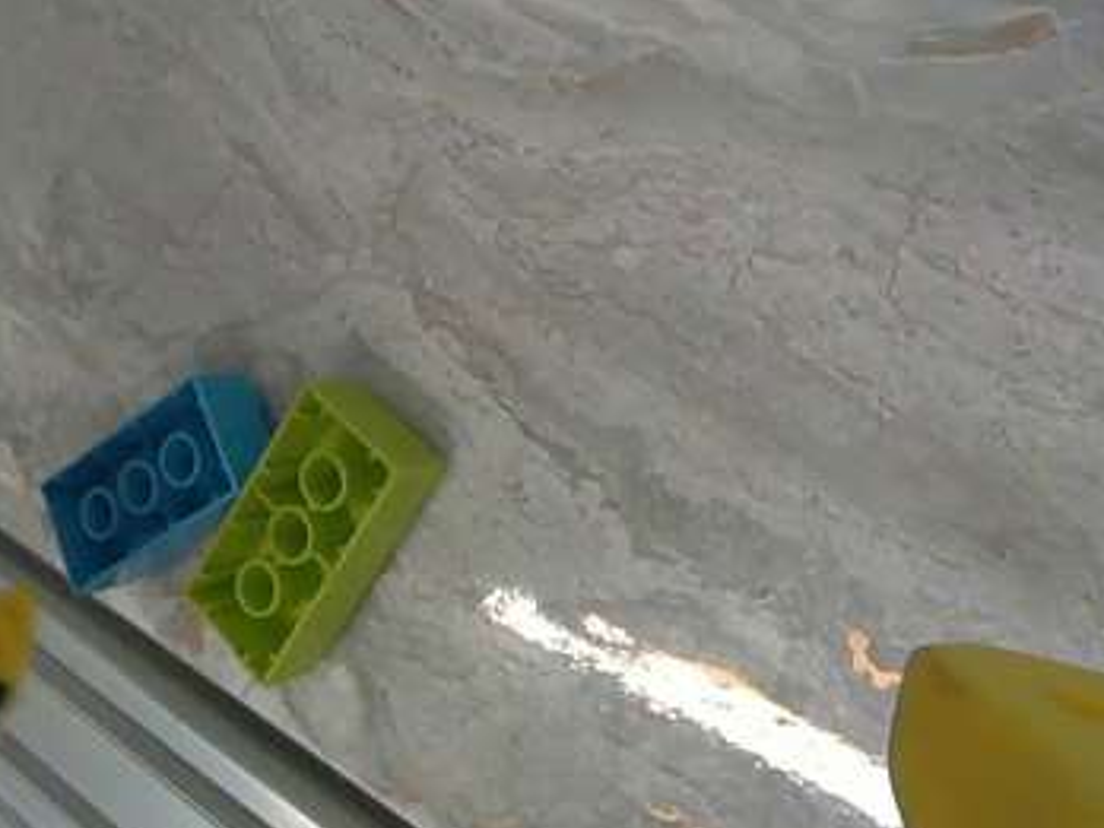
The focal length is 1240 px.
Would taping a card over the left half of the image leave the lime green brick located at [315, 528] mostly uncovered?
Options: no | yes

no

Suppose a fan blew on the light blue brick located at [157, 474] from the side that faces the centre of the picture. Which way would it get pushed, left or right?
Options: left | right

left

